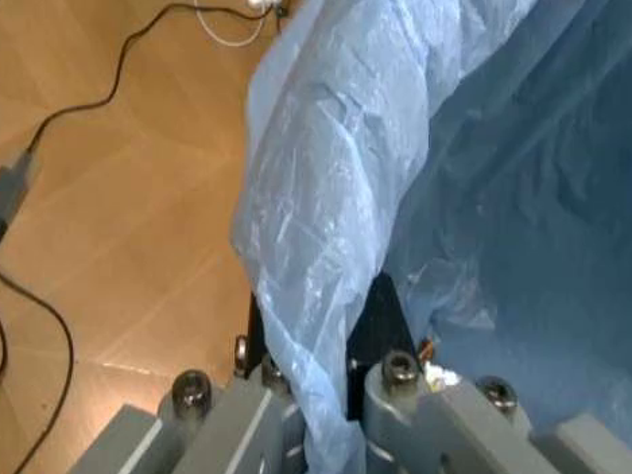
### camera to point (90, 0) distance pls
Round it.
104cm.

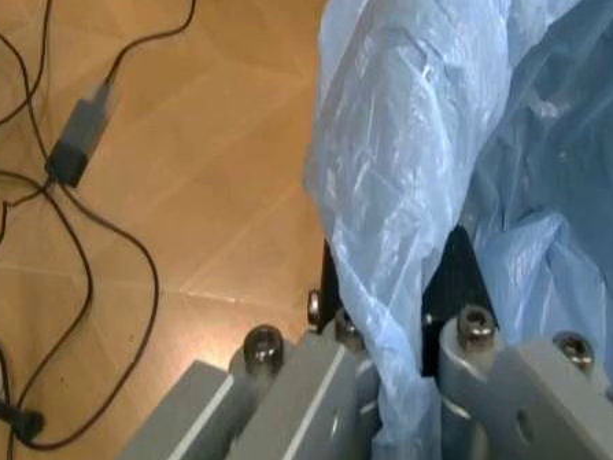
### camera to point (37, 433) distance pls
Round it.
77cm.

